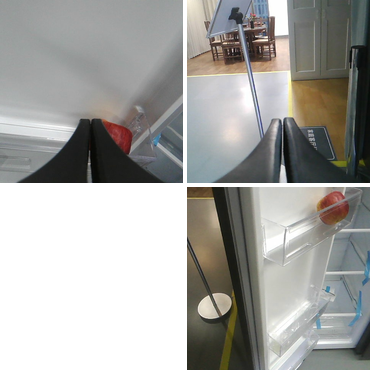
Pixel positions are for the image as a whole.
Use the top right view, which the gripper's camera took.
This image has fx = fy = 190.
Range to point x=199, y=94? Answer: Roughly 292.1 cm
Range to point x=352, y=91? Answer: Roughly 91.3 cm
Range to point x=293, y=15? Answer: Roughly 264.6 cm
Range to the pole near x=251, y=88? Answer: Roughly 100.8 cm
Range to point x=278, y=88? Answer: Roughly 284.4 cm
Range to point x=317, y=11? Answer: Roughly 262.2 cm
